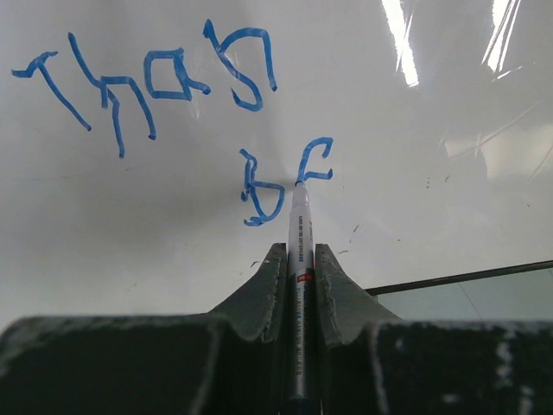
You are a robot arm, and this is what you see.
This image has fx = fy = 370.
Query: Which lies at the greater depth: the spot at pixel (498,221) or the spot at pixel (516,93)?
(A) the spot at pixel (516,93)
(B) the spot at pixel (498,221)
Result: B
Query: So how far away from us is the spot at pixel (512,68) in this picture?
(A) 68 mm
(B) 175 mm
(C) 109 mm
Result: B
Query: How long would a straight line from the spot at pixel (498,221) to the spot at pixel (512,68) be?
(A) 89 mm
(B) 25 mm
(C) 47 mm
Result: A
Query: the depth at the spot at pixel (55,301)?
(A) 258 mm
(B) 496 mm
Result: A
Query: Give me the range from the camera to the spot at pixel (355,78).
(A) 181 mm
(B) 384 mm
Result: A
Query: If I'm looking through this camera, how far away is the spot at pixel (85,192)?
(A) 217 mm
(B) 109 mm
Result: A
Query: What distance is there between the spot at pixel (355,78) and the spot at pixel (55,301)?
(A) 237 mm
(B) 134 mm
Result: A
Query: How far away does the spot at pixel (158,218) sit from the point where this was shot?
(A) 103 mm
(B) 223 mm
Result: B
